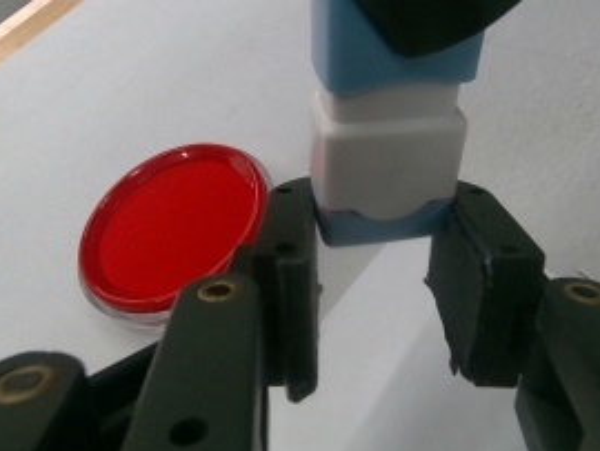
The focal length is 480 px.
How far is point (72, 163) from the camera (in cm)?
23.9
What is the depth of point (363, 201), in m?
0.101
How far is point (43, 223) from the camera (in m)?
0.220
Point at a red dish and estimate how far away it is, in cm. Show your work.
Location: (172, 236)
Edge pixels: (90, 293), (249, 157)
Apparent size = √((249 - 90)² + (293 - 157)²) = 209 px
True size ≈ 7.5 cm
Distance from the camera = focal length × true size / apparent size = 480 × 7.5 / 209 = 17.2 cm
